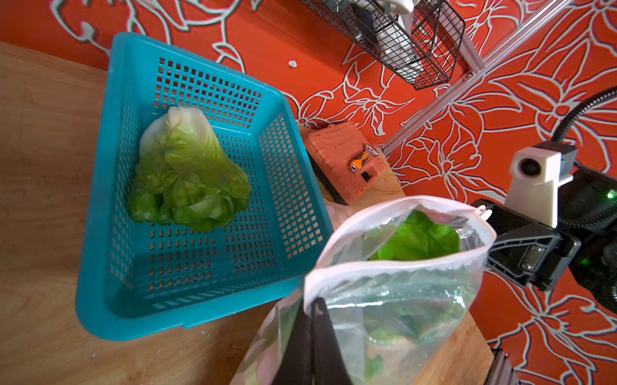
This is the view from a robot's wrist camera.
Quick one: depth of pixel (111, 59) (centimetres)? Around 24.9 centimetres.
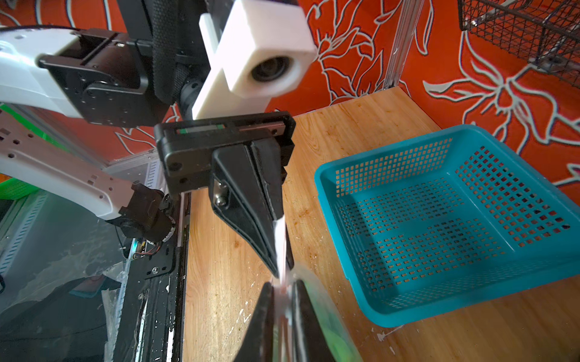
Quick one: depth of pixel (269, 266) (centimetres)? Around 12.5 centimetres.
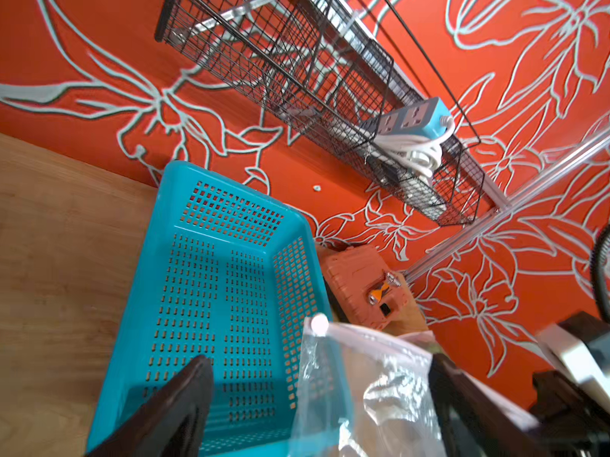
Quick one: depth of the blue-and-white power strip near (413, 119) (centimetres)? Around 32.9 centimetres.
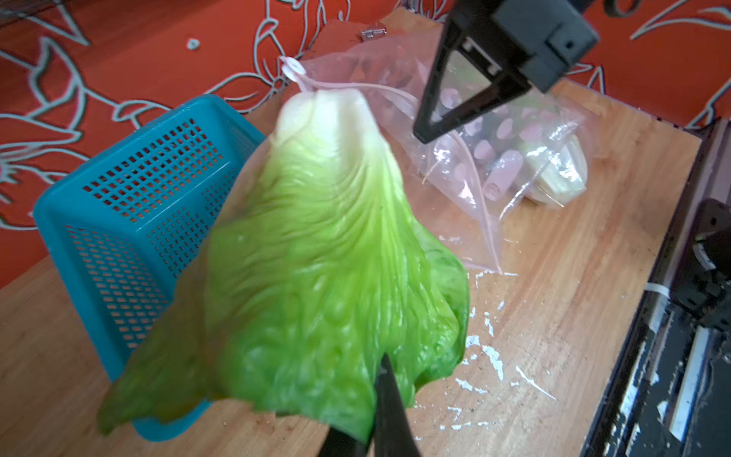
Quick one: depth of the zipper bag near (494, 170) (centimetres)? Around 37.2 centimetres.
